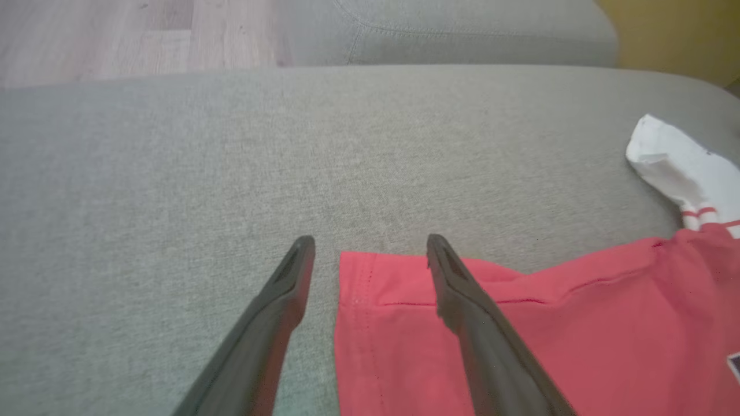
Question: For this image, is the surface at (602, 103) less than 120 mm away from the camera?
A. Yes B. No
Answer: B

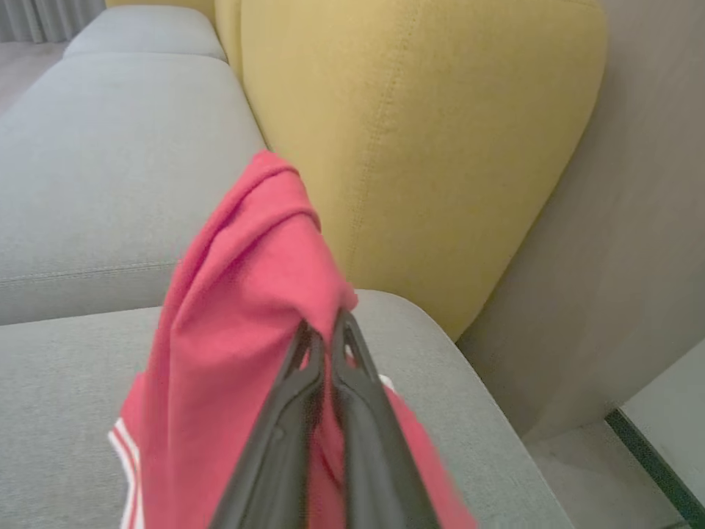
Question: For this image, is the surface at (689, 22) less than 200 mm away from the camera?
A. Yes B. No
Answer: B

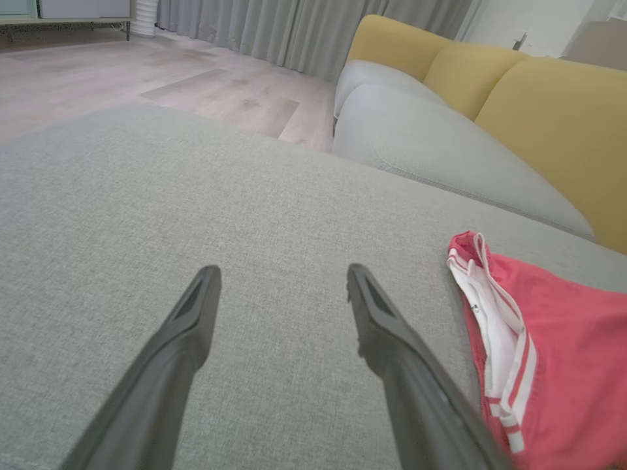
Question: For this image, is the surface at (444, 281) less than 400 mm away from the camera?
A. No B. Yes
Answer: B

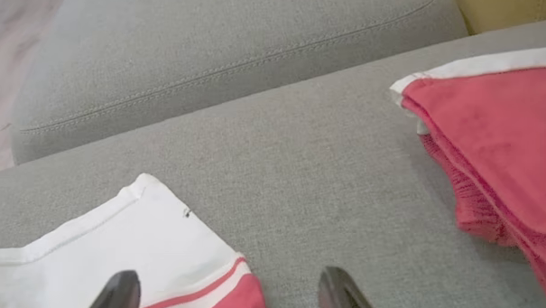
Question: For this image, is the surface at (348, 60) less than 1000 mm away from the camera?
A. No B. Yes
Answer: B

